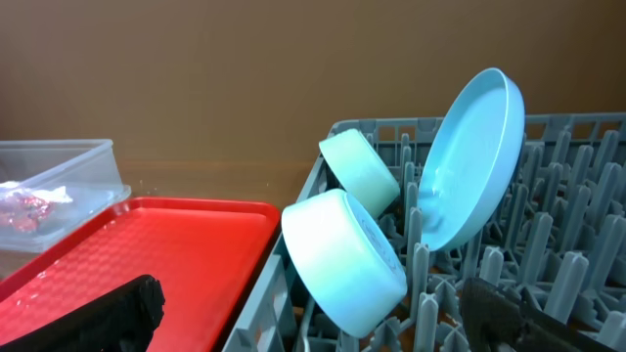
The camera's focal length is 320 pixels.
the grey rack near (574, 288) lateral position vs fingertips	right 7.6 inches
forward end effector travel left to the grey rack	4.1 inches
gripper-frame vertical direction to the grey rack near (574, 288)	down
